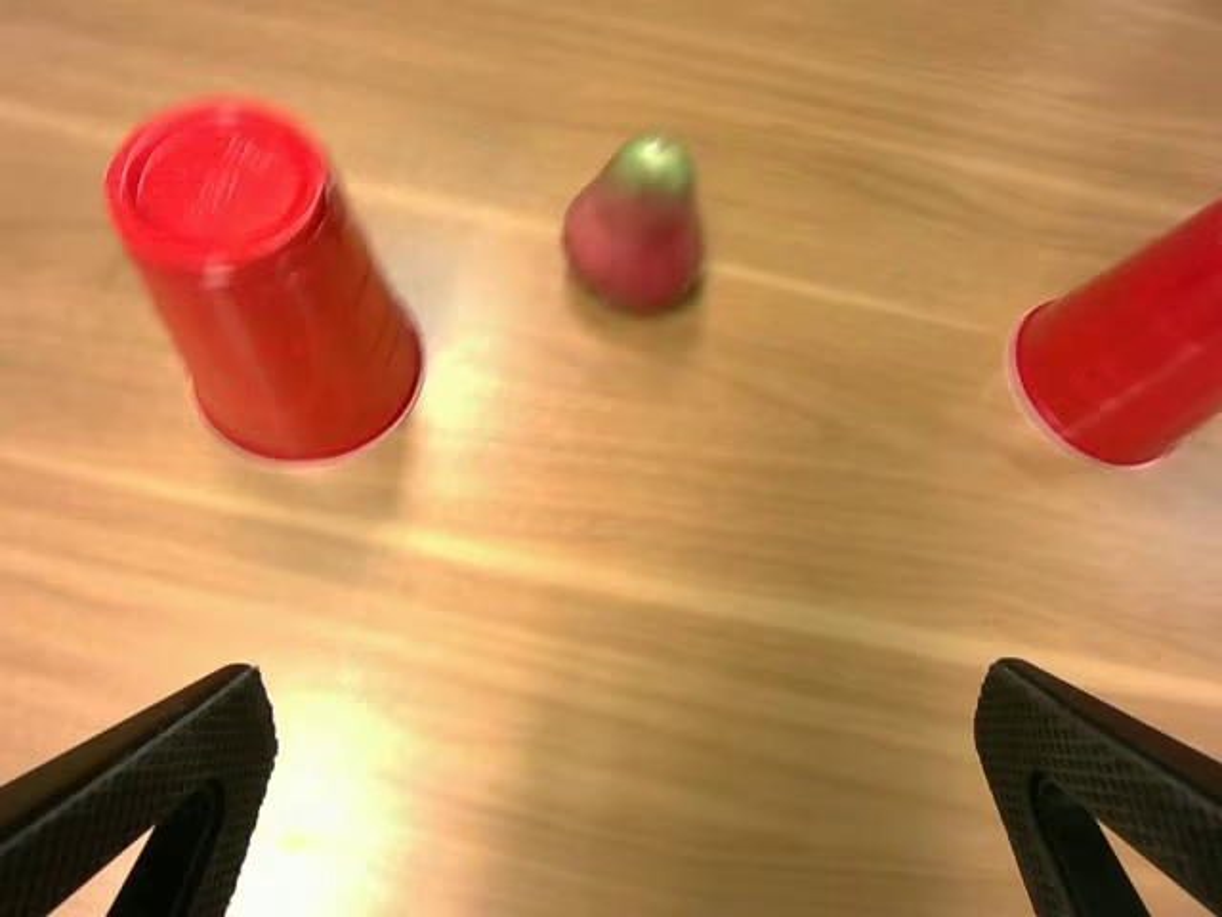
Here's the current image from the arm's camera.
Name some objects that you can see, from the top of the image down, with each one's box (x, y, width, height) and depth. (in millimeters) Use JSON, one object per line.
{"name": "red plastic cup", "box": [107, 99, 317, 361], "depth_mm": 239}
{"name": "red green toy fruit", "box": [563, 134, 140, 179], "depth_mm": 303}
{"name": "red plastic cup", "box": [1010, 203, 212, 263], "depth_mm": 318}

